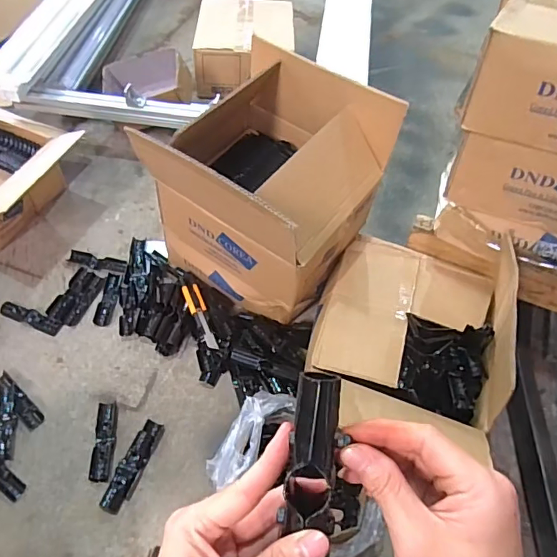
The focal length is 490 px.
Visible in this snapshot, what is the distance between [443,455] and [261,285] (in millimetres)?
613

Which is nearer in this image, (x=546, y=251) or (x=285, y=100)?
(x=546, y=251)

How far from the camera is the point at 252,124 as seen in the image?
3.266 ft

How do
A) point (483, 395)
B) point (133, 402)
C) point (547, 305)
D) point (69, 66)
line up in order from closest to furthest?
point (483, 395) → point (133, 402) → point (547, 305) → point (69, 66)

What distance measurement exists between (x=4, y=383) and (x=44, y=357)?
0.082 meters

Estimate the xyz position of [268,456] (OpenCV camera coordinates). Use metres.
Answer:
(-0.006, 0.108, 0.290)

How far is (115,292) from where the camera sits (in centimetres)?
98.7

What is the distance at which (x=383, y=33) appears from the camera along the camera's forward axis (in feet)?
5.454

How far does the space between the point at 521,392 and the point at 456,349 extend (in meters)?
0.146

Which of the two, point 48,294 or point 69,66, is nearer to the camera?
point 48,294

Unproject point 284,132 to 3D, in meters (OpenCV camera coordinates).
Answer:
(0.010, -0.288, 0.978)

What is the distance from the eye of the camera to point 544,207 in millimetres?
756

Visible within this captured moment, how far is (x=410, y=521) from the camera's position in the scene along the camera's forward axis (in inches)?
10.42

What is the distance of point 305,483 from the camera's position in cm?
30.9

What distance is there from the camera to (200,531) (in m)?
0.274

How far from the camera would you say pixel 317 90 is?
2.802ft

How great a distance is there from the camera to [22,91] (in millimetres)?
1110

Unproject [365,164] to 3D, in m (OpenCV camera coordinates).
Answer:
(0.146, -0.192, 0.841)

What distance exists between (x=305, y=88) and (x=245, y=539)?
2.480 feet

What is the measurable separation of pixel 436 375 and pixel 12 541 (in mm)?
709

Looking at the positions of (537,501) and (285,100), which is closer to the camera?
(537,501)

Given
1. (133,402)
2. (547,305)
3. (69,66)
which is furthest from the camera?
(69,66)

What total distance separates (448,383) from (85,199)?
0.903 metres
